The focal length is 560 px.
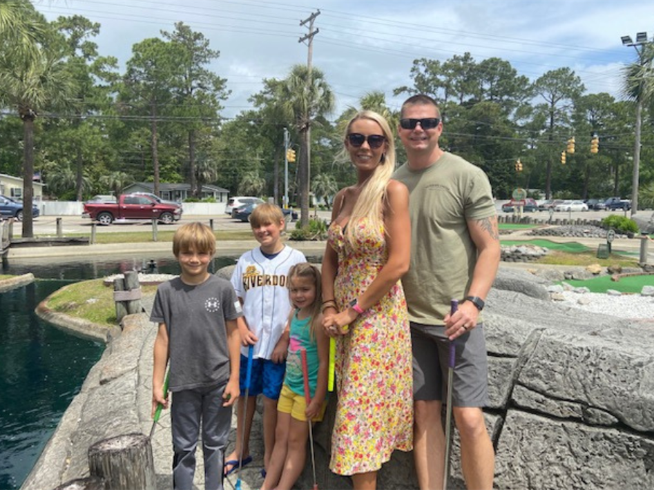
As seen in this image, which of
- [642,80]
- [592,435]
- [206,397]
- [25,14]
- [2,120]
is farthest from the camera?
[2,120]

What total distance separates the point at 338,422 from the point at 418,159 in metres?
1.14

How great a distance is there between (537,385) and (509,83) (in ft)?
231

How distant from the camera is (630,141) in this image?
5808 centimetres

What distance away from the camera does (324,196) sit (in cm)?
5766

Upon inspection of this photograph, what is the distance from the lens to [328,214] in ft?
137

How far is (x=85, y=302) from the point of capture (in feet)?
30.6

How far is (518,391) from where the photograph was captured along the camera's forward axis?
2354 millimetres

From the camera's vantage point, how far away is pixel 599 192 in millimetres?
64892

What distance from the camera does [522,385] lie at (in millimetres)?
2350

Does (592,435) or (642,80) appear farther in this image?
(642,80)

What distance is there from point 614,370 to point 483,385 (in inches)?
19.5

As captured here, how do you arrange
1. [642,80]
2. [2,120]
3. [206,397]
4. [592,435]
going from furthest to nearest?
[2,120], [642,80], [206,397], [592,435]

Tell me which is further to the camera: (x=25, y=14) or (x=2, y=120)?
(x=2, y=120)

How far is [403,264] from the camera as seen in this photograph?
84.2 inches

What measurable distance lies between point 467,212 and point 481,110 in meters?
63.3

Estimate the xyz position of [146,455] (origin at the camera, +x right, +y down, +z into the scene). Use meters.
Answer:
(-0.71, 0.83, 2.21)

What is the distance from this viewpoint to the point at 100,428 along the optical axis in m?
3.98

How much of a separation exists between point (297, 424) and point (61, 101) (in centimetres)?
2125

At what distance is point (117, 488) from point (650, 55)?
30466 millimetres

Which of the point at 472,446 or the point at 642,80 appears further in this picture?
the point at 642,80

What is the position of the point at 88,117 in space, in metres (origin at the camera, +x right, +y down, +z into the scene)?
(-16.02, -8.54, 37.59)

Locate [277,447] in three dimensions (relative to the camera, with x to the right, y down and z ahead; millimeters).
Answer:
(-249, 1029, 2836)
